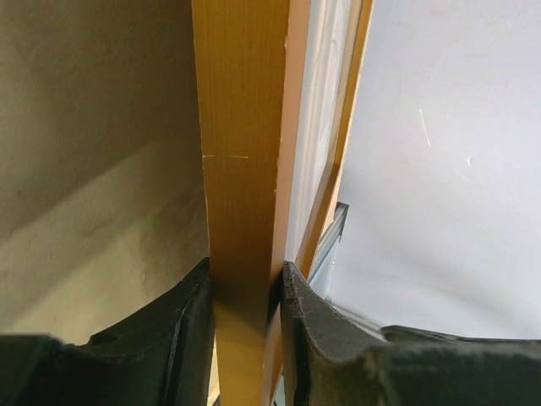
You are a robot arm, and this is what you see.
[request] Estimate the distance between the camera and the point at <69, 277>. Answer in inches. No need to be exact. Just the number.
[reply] 6
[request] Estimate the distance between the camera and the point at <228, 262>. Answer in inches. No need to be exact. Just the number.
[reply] 4
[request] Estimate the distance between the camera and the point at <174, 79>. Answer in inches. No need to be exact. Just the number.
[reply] 7
